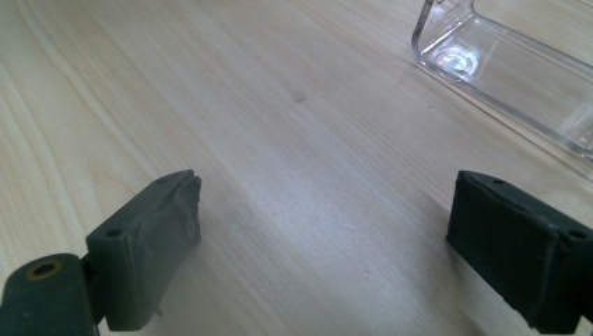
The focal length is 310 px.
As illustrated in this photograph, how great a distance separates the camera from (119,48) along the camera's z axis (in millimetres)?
145

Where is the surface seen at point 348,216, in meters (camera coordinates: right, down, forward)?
(0.018, 0.016, 0.103)

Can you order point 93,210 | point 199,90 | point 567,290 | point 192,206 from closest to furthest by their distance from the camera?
point 567,290 < point 192,206 < point 93,210 < point 199,90

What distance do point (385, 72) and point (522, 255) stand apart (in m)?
0.094

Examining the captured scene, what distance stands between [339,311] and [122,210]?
64mm

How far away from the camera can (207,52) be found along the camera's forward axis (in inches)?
5.59

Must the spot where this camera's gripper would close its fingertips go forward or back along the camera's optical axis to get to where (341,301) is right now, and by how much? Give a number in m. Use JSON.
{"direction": "back", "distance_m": 0.022}

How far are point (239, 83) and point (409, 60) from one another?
7.7 centimetres

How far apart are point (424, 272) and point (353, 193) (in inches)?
1.31

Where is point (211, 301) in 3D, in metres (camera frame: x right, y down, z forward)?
(-0.025, 0.040, 0.090)

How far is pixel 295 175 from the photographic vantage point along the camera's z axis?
0.111 m

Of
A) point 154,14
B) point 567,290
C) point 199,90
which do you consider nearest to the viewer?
point 567,290

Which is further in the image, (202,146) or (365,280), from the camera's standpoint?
(202,146)

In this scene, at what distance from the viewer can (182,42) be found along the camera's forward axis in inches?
5.74

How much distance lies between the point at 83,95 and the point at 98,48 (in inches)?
1.20

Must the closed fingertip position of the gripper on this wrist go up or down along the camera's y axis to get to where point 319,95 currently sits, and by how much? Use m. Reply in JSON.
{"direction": "up", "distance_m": 0.037}

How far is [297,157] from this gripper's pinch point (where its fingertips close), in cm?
1.3

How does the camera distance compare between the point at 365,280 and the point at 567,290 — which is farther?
the point at 365,280

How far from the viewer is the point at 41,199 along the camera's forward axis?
0.349 feet

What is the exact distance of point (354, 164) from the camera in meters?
0.112

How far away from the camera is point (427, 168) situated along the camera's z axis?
111 mm

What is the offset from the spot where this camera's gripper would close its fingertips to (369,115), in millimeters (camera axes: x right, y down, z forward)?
(21, -28, 11)

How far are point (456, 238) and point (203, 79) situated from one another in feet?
0.381

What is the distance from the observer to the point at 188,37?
148mm

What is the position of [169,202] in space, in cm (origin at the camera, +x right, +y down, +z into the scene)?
(-3.0, 0.8, 7.3)

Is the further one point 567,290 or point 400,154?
point 400,154

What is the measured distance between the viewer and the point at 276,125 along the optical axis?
121mm
